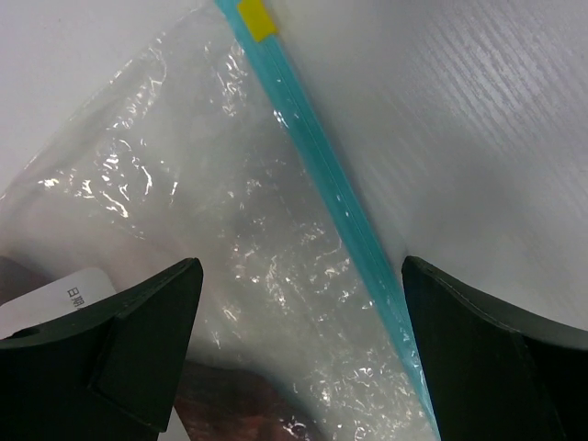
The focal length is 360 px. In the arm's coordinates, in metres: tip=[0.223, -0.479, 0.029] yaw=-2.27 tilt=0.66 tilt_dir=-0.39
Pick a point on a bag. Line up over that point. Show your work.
Bag: at (184, 211)
Going straight down, the gripper lands at: (306, 258)
Error right in the image ≈ -0.059 m
Error up in the image ≈ 0.019 m
Image right, in the arm's axes = (cos(yaw), sin(yaw)) = (cos(-2.27), sin(-2.27)) = (-0.644, -0.765)
Image up, in the arm's axes = (-sin(yaw), cos(yaw)) = (0.765, -0.644)
Move = error right · image right + error up · image up = -0.059 · (-0.644, -0.765) + 0.019 · (0.765, -0.644) = (0.053, 0.033) m
Goal = tip + move = (0.223, -0.479) + (0.053, 0.033) = (0.276, -0.446) m
Length of the move = √(0.053² + 0.033²) = 0.062 m
Lined up before the move (within 0.02 m)? 0.062 ≥ 0.02, so no
